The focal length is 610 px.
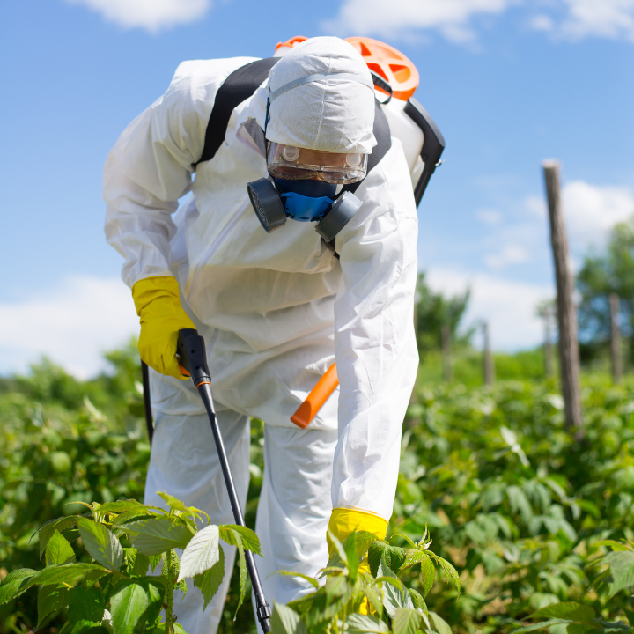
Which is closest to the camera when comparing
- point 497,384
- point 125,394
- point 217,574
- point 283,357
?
point 217,574

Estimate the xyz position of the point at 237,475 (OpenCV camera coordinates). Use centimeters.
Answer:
(-29, 58, 223)

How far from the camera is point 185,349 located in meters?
1.81

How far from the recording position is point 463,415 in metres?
5.93

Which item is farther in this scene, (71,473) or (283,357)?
(71,473)

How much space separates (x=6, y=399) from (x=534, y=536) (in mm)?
15331

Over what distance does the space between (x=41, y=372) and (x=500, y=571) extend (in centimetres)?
1819

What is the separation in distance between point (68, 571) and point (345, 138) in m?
1.07

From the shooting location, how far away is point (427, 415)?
4.72m

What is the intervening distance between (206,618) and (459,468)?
171 cm

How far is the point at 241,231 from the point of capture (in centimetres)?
180

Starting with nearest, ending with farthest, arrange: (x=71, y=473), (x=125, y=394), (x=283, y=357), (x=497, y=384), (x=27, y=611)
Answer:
(x=283, y=357) < (x=27, y=611) < (x=71, y=473) < (x=125, y=394) < (x=497, y=384)

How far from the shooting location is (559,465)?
4094mm

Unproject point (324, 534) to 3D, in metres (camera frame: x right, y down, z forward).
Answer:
(0.02, 0.70, 1.96)

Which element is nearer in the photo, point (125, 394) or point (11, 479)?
point (11, 479)

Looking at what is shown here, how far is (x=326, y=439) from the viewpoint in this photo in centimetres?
200

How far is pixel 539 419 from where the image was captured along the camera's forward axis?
17.6 ft

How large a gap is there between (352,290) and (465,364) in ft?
79.4

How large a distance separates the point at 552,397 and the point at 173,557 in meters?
4.37

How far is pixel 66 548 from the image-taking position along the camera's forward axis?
3.58ft

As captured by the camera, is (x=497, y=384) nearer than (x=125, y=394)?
No

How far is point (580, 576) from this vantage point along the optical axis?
7.86 feet

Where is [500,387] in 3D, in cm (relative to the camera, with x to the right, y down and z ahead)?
(241, 93, 801)
